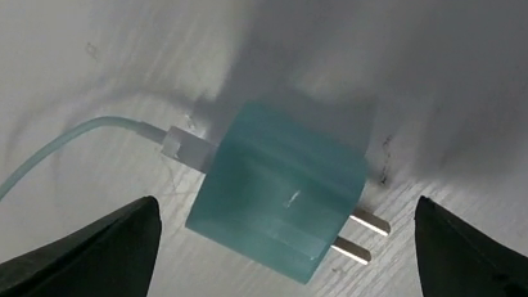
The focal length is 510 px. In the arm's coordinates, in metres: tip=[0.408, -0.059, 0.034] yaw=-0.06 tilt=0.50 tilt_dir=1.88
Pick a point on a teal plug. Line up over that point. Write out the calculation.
Teal plug: pixel (280, 192)
Going straight down, the gripper lands at: (285, 213)
Gap right in the image ≈ -0.001 m
Gap up in the image ≈ 0.009 m
Image right, in the arm's axes = (cos(yaw), sin(yaw)) = (cos(-0.06), sin(-0.06)) = (0.998, -0.060)
Image up, in the arm's axes = (-sin(yaw), cos(yaw)) = (0.060, 0.998)
Move = gap right * image right + gap up * image up = -0.001 * (0.998, -0.060) + 0.009 * (0.060, 0.998) = (0.000, 0.009) m
New position = tip + move = (0.408, -0.059) + (0.000, 0.009) = (0.408, -0.050) m
Length of the move = sqrt(0.000^2 + 0.009^2) = 0.009 m
Lined up before the move (within 0.02 m)? 0.009 < 0.02, so yes
